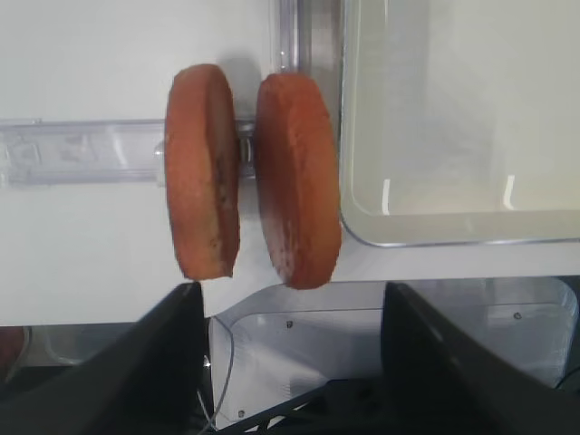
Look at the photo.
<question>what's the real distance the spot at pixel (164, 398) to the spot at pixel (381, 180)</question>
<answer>20.1 cm.</answer>
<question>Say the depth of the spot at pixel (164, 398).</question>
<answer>8.7 cm.</answer>
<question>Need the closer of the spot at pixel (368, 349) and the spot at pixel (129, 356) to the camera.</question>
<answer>The spot at pixel (129, 356).</answer>
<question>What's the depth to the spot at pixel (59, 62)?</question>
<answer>23.9 cm.</answer>
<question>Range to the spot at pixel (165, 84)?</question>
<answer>24.3 cm.</answer>
